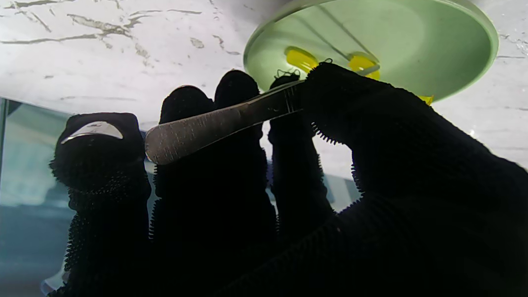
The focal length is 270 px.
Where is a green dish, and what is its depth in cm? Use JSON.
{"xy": [420, 34], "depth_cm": 11.6}
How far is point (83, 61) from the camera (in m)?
0.20
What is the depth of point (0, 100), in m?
0.46
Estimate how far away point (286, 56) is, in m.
0.14
